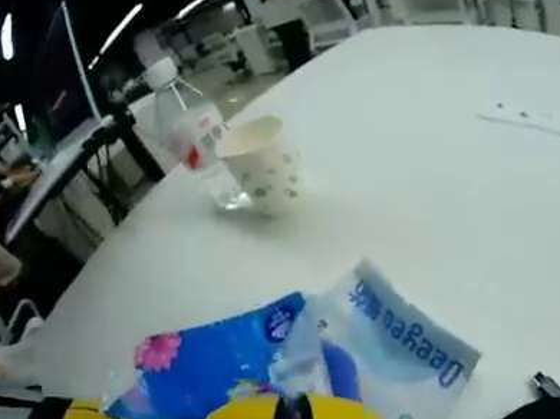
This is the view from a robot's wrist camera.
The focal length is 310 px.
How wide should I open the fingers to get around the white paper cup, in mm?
Just about 57 millimetres.
